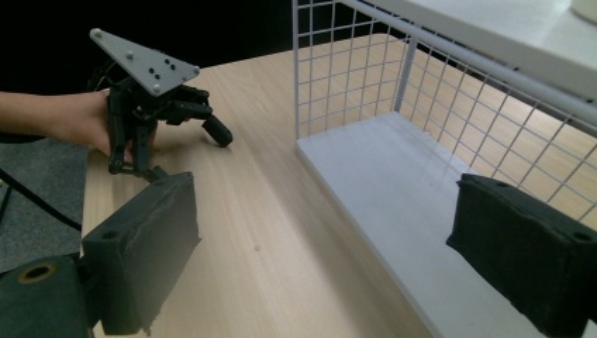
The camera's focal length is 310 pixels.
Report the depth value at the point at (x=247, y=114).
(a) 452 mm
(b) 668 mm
(a)
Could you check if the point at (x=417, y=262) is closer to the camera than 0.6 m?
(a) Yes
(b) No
(a)
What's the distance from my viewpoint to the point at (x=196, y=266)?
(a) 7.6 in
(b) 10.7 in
(b)
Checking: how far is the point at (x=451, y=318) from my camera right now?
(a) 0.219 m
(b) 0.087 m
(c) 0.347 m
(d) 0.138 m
(a)
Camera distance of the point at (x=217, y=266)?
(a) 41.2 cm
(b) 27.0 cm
(b)
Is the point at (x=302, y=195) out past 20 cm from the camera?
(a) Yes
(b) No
(a)
